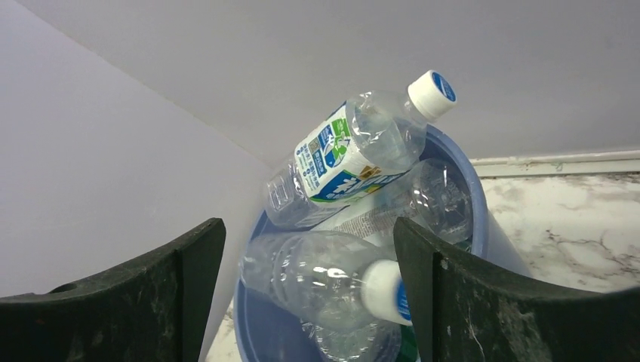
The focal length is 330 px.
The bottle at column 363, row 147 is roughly 2.7 inches across.
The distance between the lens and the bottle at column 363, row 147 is 9.1 inches.
